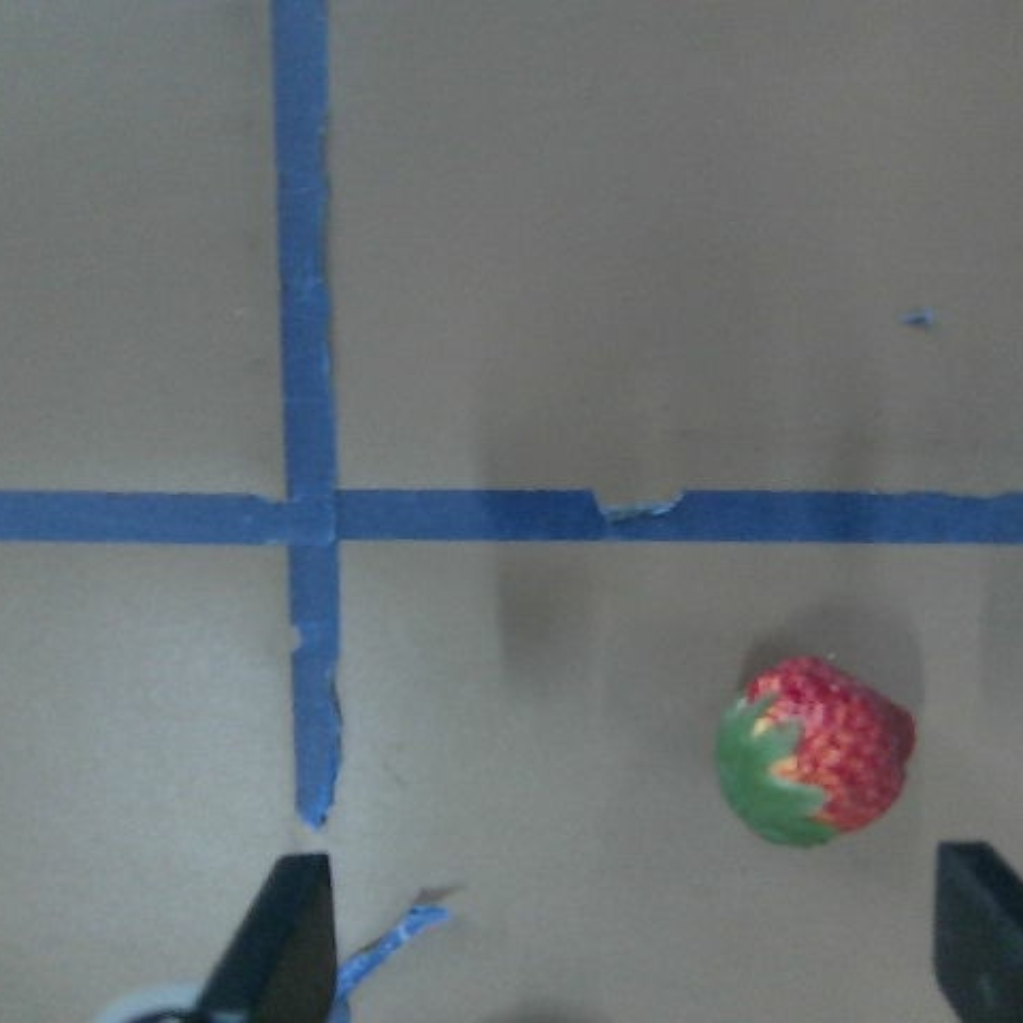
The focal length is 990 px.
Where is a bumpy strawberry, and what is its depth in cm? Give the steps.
Location: (813, 747)
Edges: (731, 709), (887, 806)
Span in the image = sqrt((887 - 731)^2 + (806 - 709)^2) = 184 px
Actual span: about 3.0 cm
Depth = focal length * actual span / span in the image = 990 * 3.0 / 184 = 16.1 cm
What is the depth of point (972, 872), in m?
0.13
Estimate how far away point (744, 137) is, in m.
0.17
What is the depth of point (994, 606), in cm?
18.6
